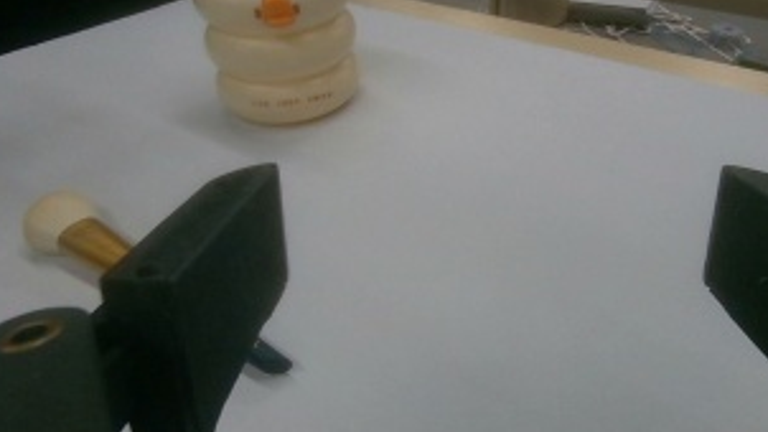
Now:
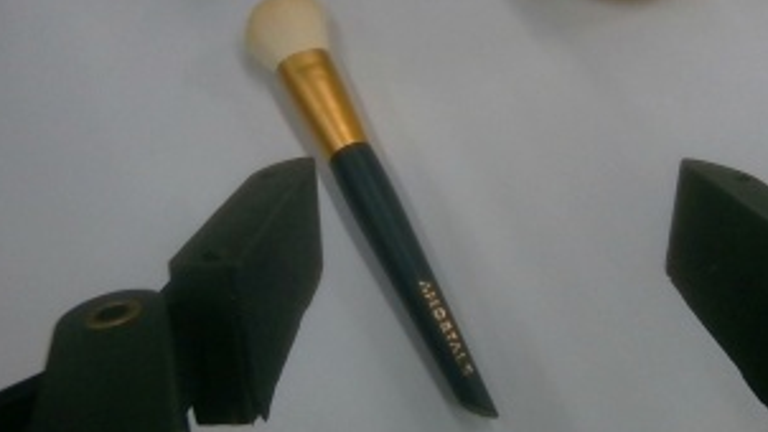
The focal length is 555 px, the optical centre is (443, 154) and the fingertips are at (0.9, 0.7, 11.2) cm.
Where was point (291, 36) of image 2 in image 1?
[62, 216]
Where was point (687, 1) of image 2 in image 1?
[365, 106]
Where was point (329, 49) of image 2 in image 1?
[98, 217]
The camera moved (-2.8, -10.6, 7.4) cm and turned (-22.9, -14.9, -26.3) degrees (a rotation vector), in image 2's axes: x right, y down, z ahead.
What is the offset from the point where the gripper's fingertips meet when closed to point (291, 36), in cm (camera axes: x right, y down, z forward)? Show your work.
In image 1: (62, 216)
Lens distortion: small
Corrected for the turn = (62, 216) rotated by (22.9, 14.9, 26.3) degrees = (280, -138)
Parallax in y = -138 - 36 = -174 px
Pixels from centre = -138 - 154 = -292 px
Depth = (focal length × move down - pixels from centre × move ahead) / parallax = (555 × (-10.6) - (-292) × 7.4) / (-174) = (-5883 - (-2160.8)) / (-174) = -3722.2 / (-174) = 21.4 cm
Right of the camera = (x - centre x) × depth / focal length = (291 - 443) × 21.4 / 555 = -5.9 cm
Down from the camera = (y - centre y) × depth / focal length = (36 - 154) × 21.4 / 555 = -4.5 cm
From the fingertips = (right, down, depth) - fingertips = (-5.9, -4.5, 21.4) - (0.9, 0.7, 11.2) = (-6.8, -5.2, 10.2) cm
Between the fingers? no
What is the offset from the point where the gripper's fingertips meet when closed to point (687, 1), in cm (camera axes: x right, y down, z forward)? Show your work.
In image 1: (365, 106)
Lens distortion: small
Corrected for the turn = (365, 106) rotated by (22.9, 14.9, 26.3) degrees = (596, -132)
Parallax in y = -132 - 1 = -133 px
Pixels from centre = -132 - 154 = -286 px
Depth = (focal length × move down - pixels from centre × move ahead) / parallax = (555 × (-10.6) - (-286) × 7.4) / (-133) = (-5883 - (-2116.4)) / (-133) = -3766.6 / (-133) = 28.3 cm
Right of the camera = (x - centre x) × depth / focal length = (687 - 443) × 28.3 / 555 = 12.4 cm
Down from the camera = (y - centre y) × depth / focal length = (1 - 154) × 28.3 / 555 = -7.8 cm
From the fingertips = (right, down, depth) - fingertips = (12.4, -7.8, 28.3) - (0.9, 0.7, 11.2) = (11.5, -8.5, 17.1) cm
Between the fingers? no
